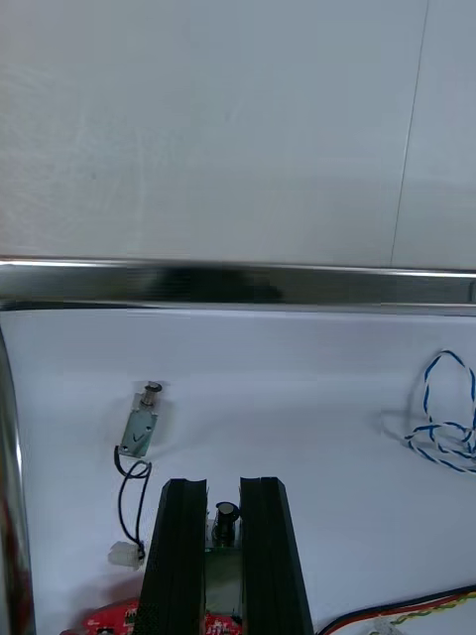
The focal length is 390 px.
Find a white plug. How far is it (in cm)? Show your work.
Pixel: (125, 556)
Edge pixels: (110, 551), (140, 557)
Apparent span = sqrt((140 - 110)^2 + (557 - 551)^2) = 31 px
Actual span: about 1.3 cm
Distance = focal length * actual span / apparent span = 390 * 1.3 / 31 = 16.4 cm
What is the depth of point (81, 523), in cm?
16.1
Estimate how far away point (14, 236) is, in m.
0.131
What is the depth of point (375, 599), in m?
0.193
